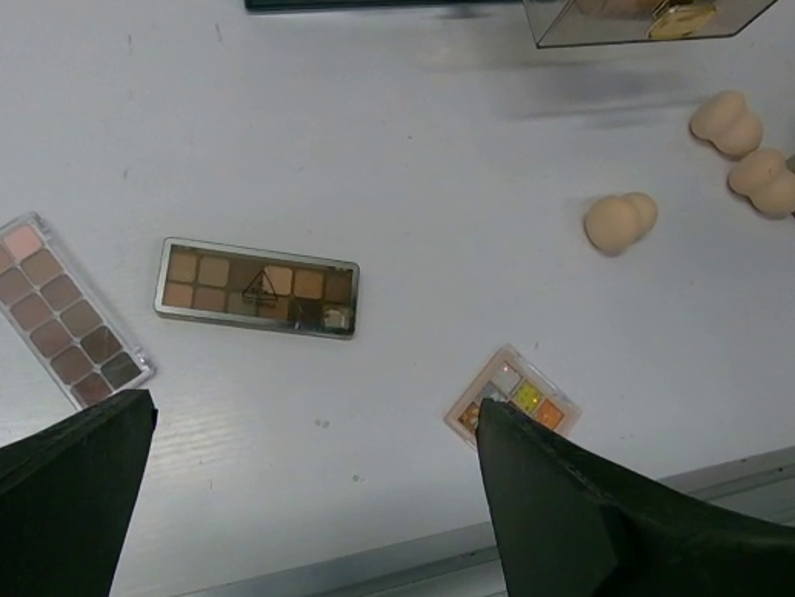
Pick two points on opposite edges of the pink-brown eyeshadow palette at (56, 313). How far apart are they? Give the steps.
Actual span ≈ 5.0 cm
Edges: (23, 338), (91, 288)
Apparent span = √((91 - 23)² + (338 - 288)²) = 84 px
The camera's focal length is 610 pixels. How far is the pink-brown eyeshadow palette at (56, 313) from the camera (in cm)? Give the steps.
Depth = focal length × actual span / apparent span = 610 × 5.0 / 84 = 36.3 cm
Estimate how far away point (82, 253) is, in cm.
38.6
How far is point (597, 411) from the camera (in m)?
0.423
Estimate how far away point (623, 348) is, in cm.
43.8
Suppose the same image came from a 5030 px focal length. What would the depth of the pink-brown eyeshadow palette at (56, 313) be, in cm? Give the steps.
Depth = focal length × actual span / apparent span = 5030 × 5.0 / 84 = 299.4 cm
